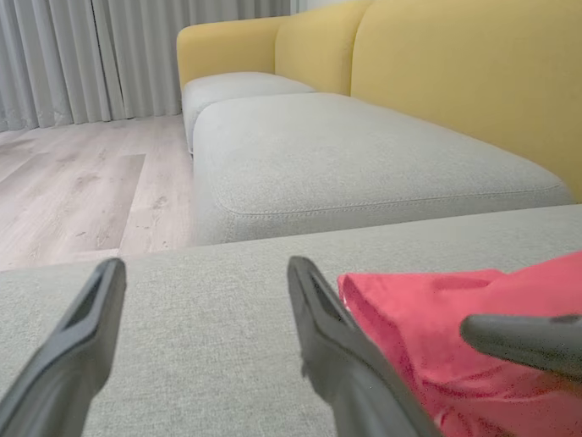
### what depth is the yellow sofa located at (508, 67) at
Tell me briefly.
Roughly 88.9 centimeters from the viewpoint.

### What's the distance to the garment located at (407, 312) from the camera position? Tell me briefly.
Its depth is about 21.9 centimeters.

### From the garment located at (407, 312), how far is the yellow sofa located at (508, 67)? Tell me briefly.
approx 82.8 centimeters

